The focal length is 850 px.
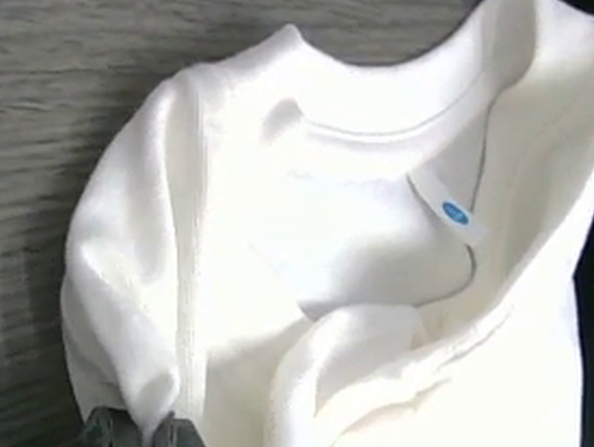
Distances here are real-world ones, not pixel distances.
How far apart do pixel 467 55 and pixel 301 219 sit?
0.092 m

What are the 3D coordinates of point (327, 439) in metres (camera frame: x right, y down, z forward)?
(0.007, 0.049, 0.194)

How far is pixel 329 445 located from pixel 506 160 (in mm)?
118

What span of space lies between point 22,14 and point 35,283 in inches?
1.76

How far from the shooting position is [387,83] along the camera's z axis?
0.746 ft

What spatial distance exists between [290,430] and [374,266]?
0.063 m

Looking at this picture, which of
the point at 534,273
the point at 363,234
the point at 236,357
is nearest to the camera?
the point at 236,357

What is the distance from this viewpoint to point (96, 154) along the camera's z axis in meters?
0.152

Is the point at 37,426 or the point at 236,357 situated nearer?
the point at 37,426

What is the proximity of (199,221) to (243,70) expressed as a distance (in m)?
0.034

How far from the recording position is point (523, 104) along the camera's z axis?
27.7 centimetres

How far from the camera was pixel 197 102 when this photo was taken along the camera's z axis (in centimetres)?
16.6

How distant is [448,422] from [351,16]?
0.366 ft

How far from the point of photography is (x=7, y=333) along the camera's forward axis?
0.448ft

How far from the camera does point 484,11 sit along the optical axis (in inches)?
10.84

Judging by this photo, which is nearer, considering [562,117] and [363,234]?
[363,234]

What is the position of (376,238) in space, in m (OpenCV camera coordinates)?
(0.020, 0.004, 0.226)

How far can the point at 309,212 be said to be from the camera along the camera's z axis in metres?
0.207

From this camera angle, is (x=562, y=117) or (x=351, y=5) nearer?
(x=351, y=5)

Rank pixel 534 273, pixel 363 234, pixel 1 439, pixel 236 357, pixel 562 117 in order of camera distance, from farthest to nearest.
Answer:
pixel 562 117
pixel 534 273
pixel 363 234
pixel 236 357
pixel 1 439

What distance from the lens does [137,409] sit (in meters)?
0.135

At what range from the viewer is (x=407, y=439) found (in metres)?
0.224

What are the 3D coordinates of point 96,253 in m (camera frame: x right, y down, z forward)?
(-0.035, 0.005, 0.144)
